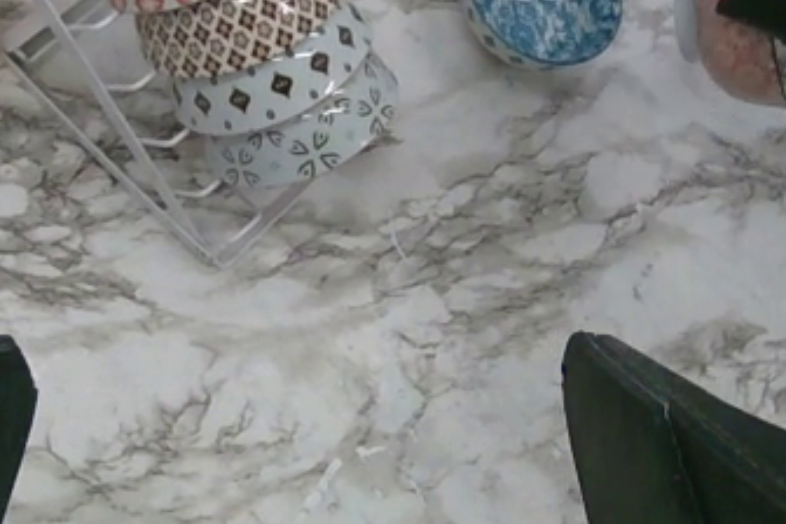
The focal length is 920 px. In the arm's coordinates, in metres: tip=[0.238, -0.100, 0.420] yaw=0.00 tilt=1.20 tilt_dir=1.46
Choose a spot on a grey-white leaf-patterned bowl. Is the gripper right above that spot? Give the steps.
Grey-white leaf-patterned bowl: pixel (288, 155)
Spot straight below the gripper: (126, 481)
Offset right in the image ≈ 0.065 m
Offset up in the image ≈ 0.158 m
Image right, in the arm's axes = (cos(yaw), sin(yaw)) = (cos(0.00), sin(0.00)) = (1.000, 0.000)
Image up, in the arm's axes = (-sin(yaw), cos(yaw)) = (0.000, 1.000)
Move = offset right × image right + offset up × image up = 0.065 × (1.000, 0.000) + 0.158 × (0.000, 1.000) = (0.065, 0.158) m
Target = tip + move = (0.238, -0.100) + (0.065, 0.158) = (0.303, 0.058) m
Length of the move = √(0.065² + 0.158²) = 0.171 m
Lined up (within 0.02 m)? 0.171 ≥ 0.02, so no
